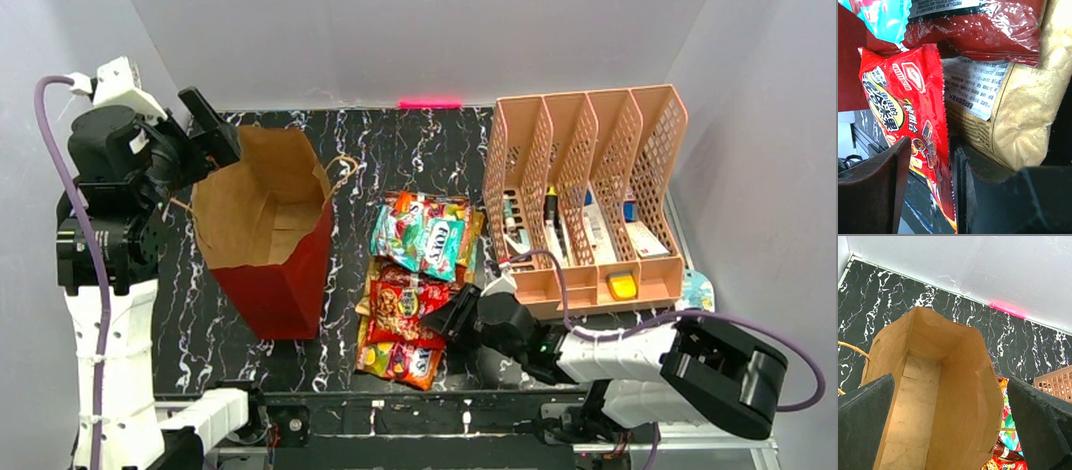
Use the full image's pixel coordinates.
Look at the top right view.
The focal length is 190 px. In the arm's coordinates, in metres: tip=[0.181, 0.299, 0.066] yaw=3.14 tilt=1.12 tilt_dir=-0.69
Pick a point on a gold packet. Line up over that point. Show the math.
Gold packet: pixel (1029, 96)
Spot straight below the gripper: (930, 140)
Error right in the image ≈ 0.073 m
Error up in the image ≈ 0.043 m
Image right, in the arm's axes = (cos(yaw), sin(yaw)) = (cos(3.14), sin(3.14)) = (-1.000, 0.002)
Image up, in the arm's axes = (-sin(yaw), cos(yaw)) = (-0.002, -1.000)
Move = error right × image right + error up × image up = 0.073 × (-1.000, 0.002) + 0.043 × (-0.002, -1.000) = (-0.073, -0.043) m
Target = tip + move = (0.181, 0.299) + (-0.073, -0.043) = (0.108, 0.256) m
Length of the move = √((-0.073)² + (-0.043)²) = 0.085 m
Lined up already (within 0.02 m)? 0.085 ≥ 0.02, so no
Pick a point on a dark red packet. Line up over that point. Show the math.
Dark red packet: pixel (980, 28)
Spot straight below the gripper: (930, 140)
Error right in the image ≈ 0.055 m
Error up in the image ≈ 0.071 m
Image right, in the arm's axes = (cos(yaw), sin(yaw)) = (cos(3.14), sin(3.14)) = (-1.000, 0.002)
Image up, in the arm's axes = (-sin(yaw), cos(yaw)) = (-0.002, -1.000)
Move = error right × image right + error up × image up = 0.055 × (-1.000, 0.002) + 0.071 × (-0.002, -1.000) = (-0.055, -0.071) m
Target = tip + move = (0.181, 0.299) + (-0.055, -0.071) = (0.126, 0.228) m
Length of the move = √((-0.055)² + (-0.071)²) = 0.090 m
Lined up already (within 0.02 m)? 0.090 ≥ 0.02, so no
